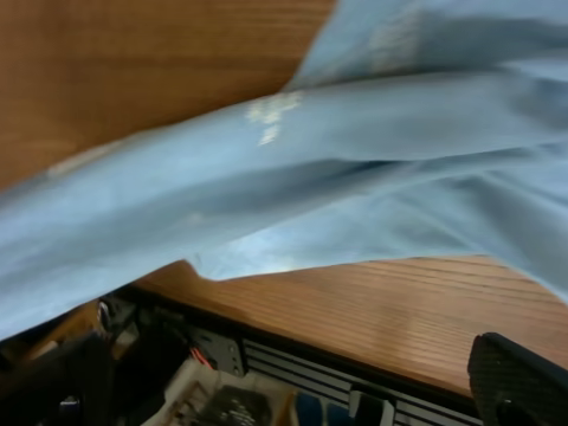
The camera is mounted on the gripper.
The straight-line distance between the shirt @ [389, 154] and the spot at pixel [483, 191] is 6.8 cm.
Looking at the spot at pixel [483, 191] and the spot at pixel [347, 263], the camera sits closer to the spot at pixel [483, 191].
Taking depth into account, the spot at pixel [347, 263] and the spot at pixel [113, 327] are 35.6 cm apart.
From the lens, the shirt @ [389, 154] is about 24.7 cm away.
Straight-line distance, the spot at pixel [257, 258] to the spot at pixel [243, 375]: 17.9 cm.
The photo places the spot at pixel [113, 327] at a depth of 51.2 cm.
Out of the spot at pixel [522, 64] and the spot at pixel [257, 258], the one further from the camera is the spot at pixel [257, 258].
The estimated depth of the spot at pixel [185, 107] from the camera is 32.8 cm.
